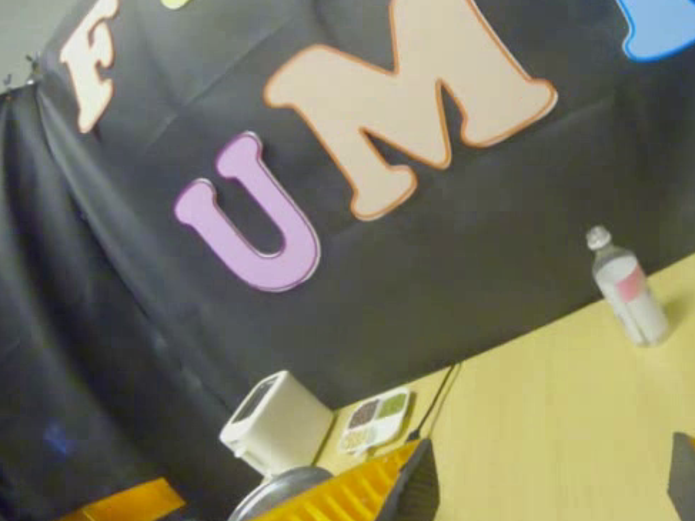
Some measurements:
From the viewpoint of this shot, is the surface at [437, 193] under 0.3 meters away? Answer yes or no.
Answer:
No
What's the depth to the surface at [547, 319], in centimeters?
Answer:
73.6 centimeters from the camera.
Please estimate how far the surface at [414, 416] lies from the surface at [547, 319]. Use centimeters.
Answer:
roughly 31.4 centimeters
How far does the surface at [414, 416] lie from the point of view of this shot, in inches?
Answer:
Approximately 30.8 inches.
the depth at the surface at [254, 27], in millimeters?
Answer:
About 709 millimeters.
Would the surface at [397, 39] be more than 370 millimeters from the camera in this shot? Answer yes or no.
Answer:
Yes
